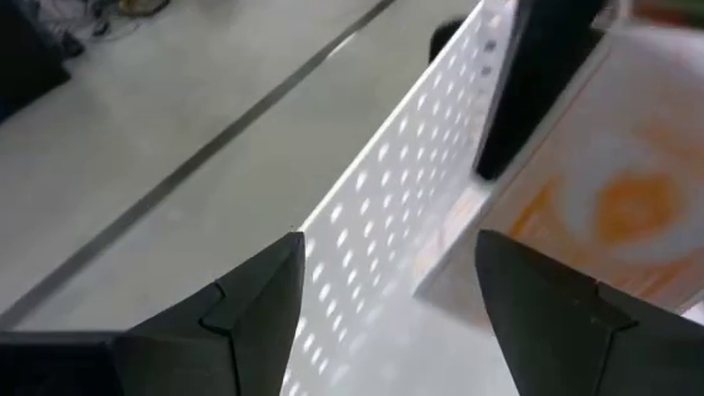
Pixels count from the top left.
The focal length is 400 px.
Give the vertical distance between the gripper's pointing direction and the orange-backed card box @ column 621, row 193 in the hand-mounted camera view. up: 1.6 cm
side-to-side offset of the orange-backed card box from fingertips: right: 5.8 cm
